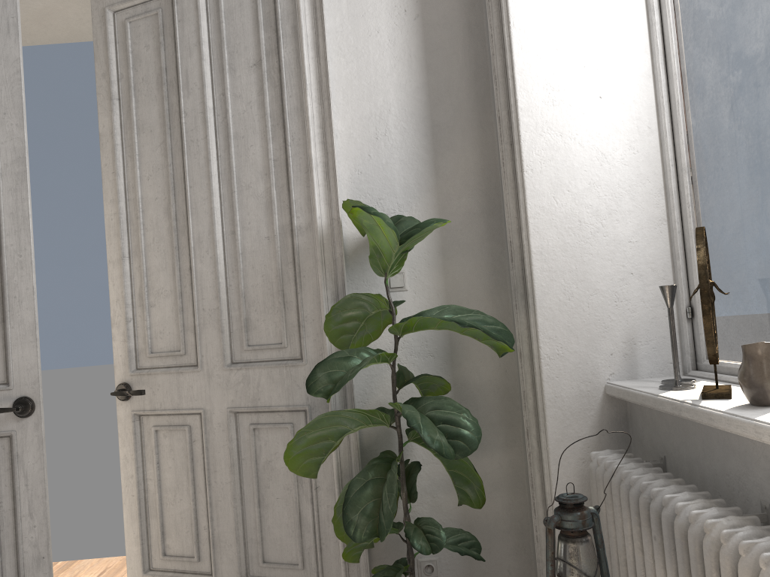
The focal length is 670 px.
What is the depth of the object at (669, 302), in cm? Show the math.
Edge pixels: (676, 284), (676, 390)
Physical span ≈ 29.6 cm
Span in pixels = 390 - 284 = 106 px
Distance = focal length * physical span / span in pixels = 670 * 29.6 / 106 = 187.1 cm
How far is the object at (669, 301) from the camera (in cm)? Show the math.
Edge pixels: (676, 284), (675, 390)
Physical span ≈ 31.3 cm
Span in pixels = sqrt((676 - 675)^2 + (390 - 284)^2) = 106 px
Distance = focal length * physical span / span in pixels = 670 * 31.3 / 106 = 197.8 cm
